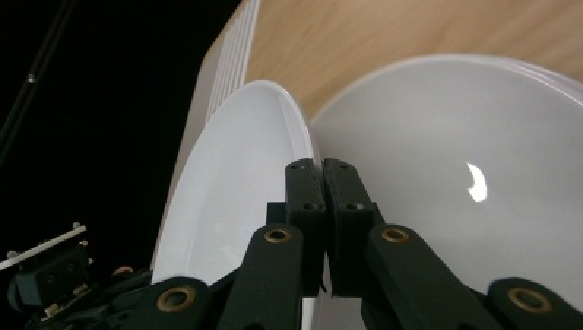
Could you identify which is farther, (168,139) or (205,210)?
(168,139)

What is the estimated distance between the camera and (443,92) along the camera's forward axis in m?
0.144

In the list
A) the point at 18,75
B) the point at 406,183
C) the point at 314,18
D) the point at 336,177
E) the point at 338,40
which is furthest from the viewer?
the point at 18,75

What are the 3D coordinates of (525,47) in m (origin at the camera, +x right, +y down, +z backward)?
(0.095, -0.048, -0.129)

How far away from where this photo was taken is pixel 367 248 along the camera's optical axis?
71 mm

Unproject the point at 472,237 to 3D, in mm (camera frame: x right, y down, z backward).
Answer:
(71, 28, -124)

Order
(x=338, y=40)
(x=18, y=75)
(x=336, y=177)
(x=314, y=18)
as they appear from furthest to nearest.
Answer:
(x=18, y=75) → (x=314, y=18) → (x=338, y=40) → (x=336, y=177)

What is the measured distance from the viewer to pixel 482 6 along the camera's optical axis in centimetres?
15.0

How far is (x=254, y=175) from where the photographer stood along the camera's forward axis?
0.684ft

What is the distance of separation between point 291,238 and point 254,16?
484mm

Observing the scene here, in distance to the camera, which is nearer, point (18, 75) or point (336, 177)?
point (336, 177)

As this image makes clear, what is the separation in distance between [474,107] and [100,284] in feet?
1.033

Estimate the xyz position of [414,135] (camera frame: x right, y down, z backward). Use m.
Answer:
(0.062, -0.015, -0.159)

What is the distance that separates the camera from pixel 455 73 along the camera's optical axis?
0.138 meters

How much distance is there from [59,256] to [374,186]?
0.855ft

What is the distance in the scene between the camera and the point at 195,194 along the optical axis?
23.8 centimetres

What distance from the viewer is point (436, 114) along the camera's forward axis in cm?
14.9

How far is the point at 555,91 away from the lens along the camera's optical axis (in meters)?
0.105

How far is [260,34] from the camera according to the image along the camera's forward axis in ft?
1.409

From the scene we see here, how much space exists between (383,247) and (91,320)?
24.4cm

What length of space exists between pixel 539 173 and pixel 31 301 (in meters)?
0.328

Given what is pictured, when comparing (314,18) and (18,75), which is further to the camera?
(18,75)

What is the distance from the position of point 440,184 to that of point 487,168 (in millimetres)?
21
